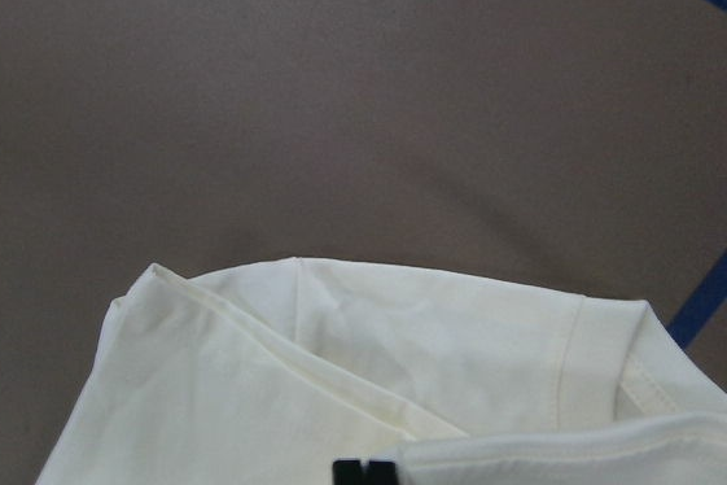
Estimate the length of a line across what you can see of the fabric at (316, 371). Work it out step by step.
Actual size ≈ 25.2 cm
Endpoints: (92, 371), (699, 371)
Size in the image = 699 - 92 = 607 px
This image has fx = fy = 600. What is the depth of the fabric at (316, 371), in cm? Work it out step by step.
Depth = focal length * actual size / size in the image = 600 * 25.2 / 607 = 24.9 cm
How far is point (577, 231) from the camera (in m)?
0.24
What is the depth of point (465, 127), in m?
0.25
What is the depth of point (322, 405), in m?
0.25
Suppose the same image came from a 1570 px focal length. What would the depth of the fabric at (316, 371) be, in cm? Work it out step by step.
Depth = focal length * actual size / size in the image = 1570 * 25.2 / 607 = 65.2 cm
